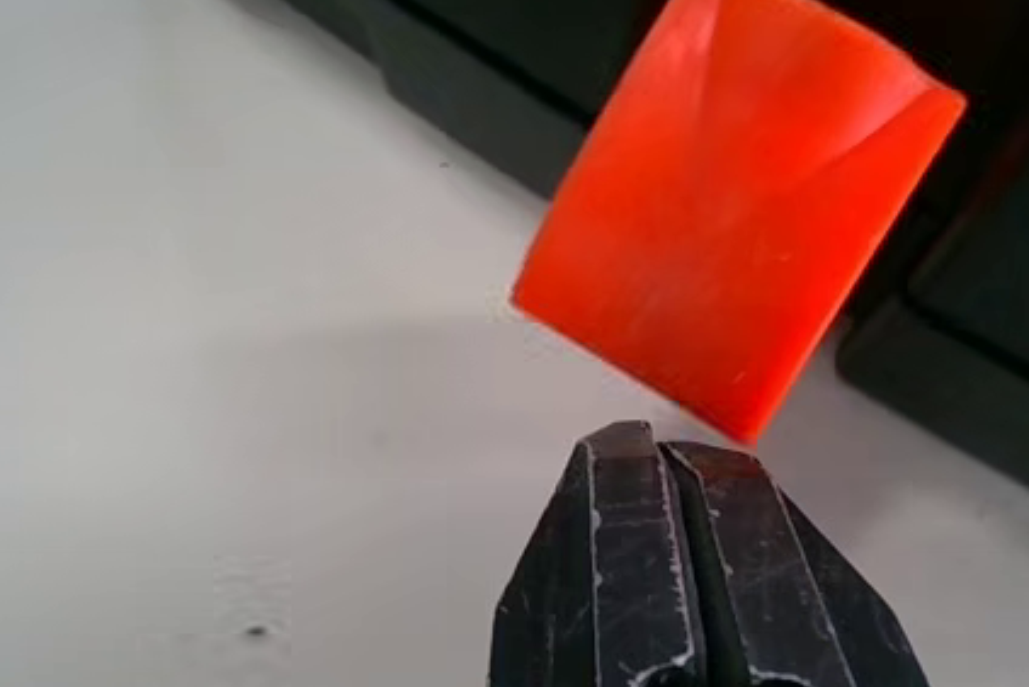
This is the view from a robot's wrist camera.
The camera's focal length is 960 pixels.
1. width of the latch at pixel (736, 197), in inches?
I'd estimate 1.0 in.
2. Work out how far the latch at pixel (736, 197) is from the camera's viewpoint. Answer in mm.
It's about 78 mm away.
